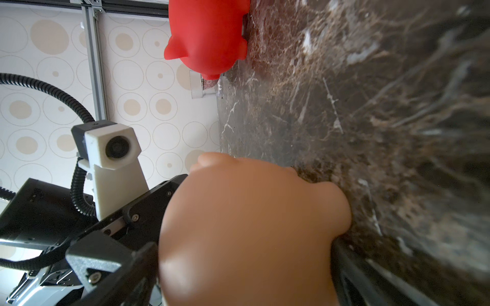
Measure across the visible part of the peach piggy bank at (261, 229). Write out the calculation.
Actual size ≈ 10.0 cm
Opposite edges: (161, 229), (347, 229)
Size in the image = 347 − 161 = 186 px
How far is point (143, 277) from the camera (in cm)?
8.0
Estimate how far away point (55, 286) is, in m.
0.214
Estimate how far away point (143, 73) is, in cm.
66.6
